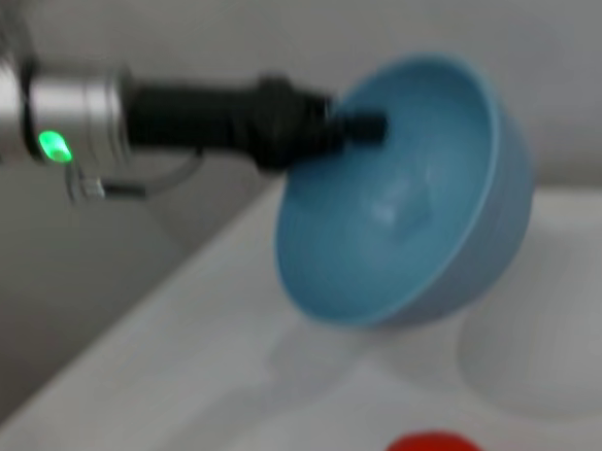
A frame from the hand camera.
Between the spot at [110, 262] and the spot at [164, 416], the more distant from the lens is the spot at [110, 262].
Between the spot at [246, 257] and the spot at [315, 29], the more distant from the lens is the spot at [246, 257].
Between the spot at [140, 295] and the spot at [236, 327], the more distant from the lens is the spot at [140, 295].
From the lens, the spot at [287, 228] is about 40.0 cm away.
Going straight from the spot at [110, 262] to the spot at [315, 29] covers 77.6 cm.
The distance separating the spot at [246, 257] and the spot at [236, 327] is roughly 10.7 cm.
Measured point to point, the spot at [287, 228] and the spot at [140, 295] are 91.0 cm apart.
